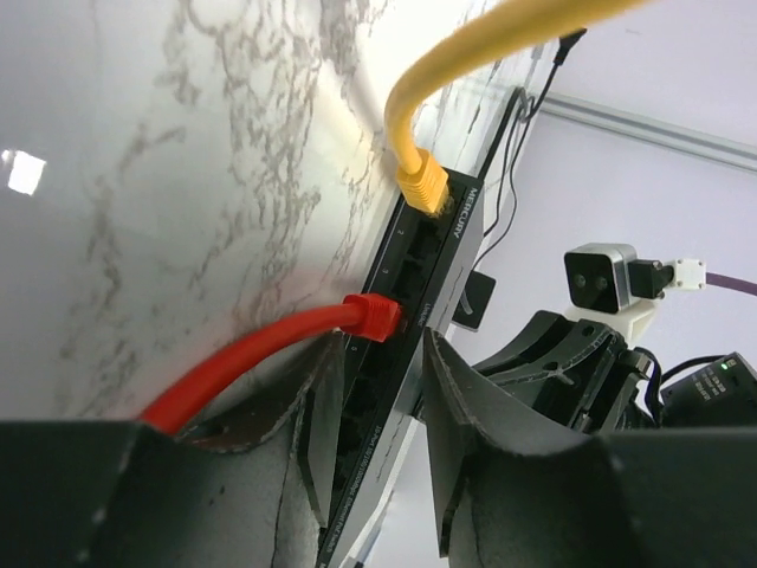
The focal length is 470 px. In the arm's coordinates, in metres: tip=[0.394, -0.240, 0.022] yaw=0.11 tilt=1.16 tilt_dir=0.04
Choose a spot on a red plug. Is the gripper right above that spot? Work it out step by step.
Red plug: pixel (380, 322)
Going straight down, the gripper lands at: (364, 338)
Error right in the image ≈ 0.000 m
Error up in the image ≈ 0.013 m
Image right, in the arm's axes = (cos(yaw), sin(yaw)) = (cos(0.11), sin(0.11)) = (0.994, 0.110)
Image up, in the arm's axes = (-sin(yaw), cos(yaw)) = (-0.110, 0.994)
Move = error right · image right + error up · image up = 0.000 · (0.994, 0.110) + 0.013 · (-0.110, 0.994) = (-0.001, 0.013) m
New position = tip + move = (0.394, -0.240) + (-0.001, 0.013) = (0.393, -0.227) m
Length of the move = √((-0.001)² + 0.013²) = 0.013 m
Lined up (within 0.02 m)? 0.013 < 0.02, so yes
